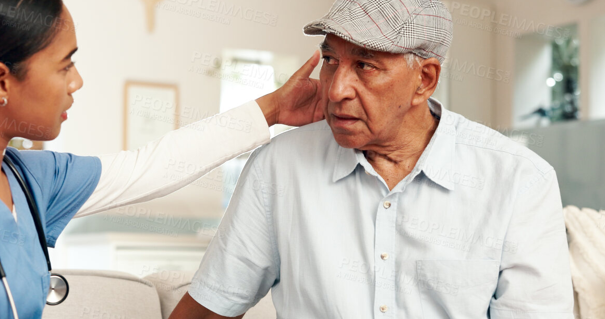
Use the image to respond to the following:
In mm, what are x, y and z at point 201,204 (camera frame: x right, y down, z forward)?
(-687, 303, 5435)

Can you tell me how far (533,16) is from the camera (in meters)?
5.42

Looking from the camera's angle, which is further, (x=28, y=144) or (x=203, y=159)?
(x=28, y=144)

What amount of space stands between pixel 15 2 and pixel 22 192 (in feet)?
0.94

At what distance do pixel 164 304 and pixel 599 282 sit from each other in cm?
117

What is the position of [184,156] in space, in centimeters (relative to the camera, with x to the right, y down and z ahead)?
(-22, -1, 149)

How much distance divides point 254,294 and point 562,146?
134 inches

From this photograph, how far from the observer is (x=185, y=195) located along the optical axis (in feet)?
17.7

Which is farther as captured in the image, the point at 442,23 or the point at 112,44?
the point at 112,44

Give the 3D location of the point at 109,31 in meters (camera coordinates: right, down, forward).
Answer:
(-1.28, -0.85, 5.27)

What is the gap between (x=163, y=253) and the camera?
453cm

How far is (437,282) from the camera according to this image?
146 centimetres

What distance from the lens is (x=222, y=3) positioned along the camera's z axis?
5.73 metres

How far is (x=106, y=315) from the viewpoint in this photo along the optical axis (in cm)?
177

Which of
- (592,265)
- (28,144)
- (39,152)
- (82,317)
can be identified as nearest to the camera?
(39,152)

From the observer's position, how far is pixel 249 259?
5.09ft

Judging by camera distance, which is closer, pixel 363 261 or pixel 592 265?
pixel 363 261

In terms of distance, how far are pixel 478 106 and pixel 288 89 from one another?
4138 millimetres

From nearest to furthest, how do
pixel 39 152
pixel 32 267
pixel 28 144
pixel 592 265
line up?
pixel 32 267
pixel 39 152
pixel 592 265
pixel 28 144

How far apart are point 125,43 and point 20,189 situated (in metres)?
4.29

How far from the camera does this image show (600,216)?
2377 millimetres

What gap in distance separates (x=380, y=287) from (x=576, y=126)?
11.1 ft

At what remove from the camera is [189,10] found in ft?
18.2
